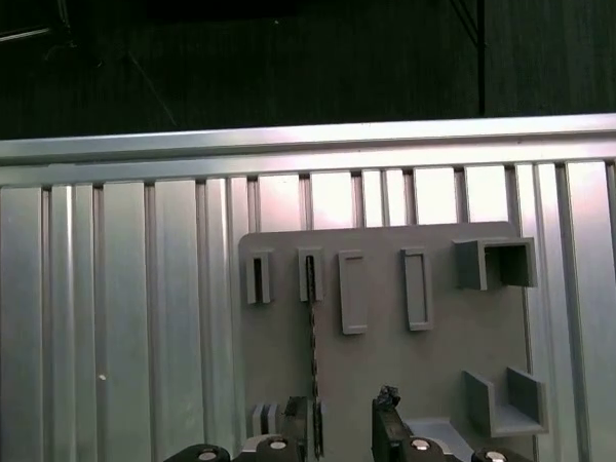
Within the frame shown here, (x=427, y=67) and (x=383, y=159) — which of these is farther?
(x=427, y=67)

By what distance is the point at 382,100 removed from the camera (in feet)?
3.66

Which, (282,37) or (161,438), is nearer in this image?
(161,438)

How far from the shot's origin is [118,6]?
1.13 meters

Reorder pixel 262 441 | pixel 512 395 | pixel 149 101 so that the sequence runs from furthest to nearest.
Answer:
pixel 149 101
pixel 512 395
pixel 262 441

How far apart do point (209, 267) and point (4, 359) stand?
16.8 cm

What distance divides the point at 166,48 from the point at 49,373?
3.416ft

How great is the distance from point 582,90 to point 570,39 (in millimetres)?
154

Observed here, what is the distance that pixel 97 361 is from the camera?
0.30 metres

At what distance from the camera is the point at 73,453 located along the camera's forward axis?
296mm

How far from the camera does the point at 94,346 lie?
30.2cm

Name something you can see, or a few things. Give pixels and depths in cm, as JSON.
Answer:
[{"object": "grey fixture plate", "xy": [383, 367], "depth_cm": 29.5}]

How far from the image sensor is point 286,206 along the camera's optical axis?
1.018 ft

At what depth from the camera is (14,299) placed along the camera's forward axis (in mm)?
303

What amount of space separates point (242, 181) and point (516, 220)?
0.21 m

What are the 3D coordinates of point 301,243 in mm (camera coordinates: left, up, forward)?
(5, -10, 301)

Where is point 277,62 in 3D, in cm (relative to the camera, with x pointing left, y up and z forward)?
(8.3, 46.4, 112.2)

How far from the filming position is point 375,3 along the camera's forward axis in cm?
114.3
